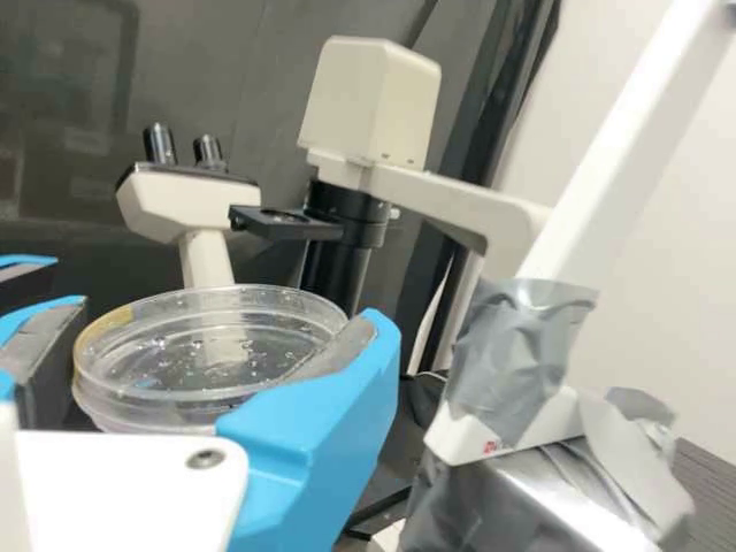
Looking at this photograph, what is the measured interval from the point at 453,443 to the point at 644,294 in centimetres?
60.3

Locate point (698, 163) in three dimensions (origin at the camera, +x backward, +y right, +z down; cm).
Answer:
(-67.6, 42.9, -14.5)

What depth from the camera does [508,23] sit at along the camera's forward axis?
86.9 centimetres

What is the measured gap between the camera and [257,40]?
67.8 cm

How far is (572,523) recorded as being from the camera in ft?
0.699

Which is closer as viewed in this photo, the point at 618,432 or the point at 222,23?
the point at 618,432

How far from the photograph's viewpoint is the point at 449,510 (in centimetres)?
25.3

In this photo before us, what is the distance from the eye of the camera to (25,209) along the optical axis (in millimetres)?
599

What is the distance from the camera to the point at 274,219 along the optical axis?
0.297 meters

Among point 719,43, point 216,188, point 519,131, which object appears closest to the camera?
point 719,43

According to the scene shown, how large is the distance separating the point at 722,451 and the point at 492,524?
1.917ft

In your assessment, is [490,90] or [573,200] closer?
[573,200]

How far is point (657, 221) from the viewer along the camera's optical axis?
2.331 feet

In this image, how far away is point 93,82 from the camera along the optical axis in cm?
59.0

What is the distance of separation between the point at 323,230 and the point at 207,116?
0.449 metres

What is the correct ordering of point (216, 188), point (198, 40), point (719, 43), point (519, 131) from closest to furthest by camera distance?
point (719, 43), point (216, 188), point (198, 40), point (519, 131)

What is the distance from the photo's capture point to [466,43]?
0.863m

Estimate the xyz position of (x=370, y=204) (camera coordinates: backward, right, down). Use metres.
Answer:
(-0.323, 0.002, -0.045)

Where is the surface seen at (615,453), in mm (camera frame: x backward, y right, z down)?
(-260, 123, 89)

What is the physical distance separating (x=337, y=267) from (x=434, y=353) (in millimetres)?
835

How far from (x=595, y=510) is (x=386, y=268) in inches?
29.53

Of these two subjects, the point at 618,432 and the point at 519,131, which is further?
the point at 519,131

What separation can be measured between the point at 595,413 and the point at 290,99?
606 mm
